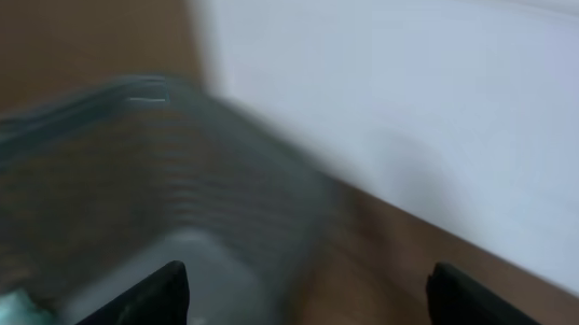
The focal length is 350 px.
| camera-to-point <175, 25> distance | 59.6 centimetres |
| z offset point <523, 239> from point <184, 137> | 6.9 centimetres |
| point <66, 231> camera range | 42.0 centimetres |
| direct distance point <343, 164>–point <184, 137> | 30.1 centimetres |
